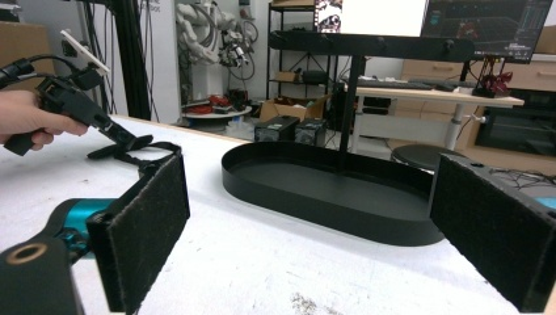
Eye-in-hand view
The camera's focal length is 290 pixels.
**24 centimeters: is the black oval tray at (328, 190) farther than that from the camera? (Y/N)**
Y

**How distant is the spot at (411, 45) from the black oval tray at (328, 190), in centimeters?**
20.0 centimeters

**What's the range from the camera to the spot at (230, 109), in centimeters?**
307.3 centimeters

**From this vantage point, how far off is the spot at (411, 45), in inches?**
12.4 inches

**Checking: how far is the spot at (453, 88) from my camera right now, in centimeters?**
145.9 centimeters

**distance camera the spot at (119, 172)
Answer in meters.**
0.408 meters

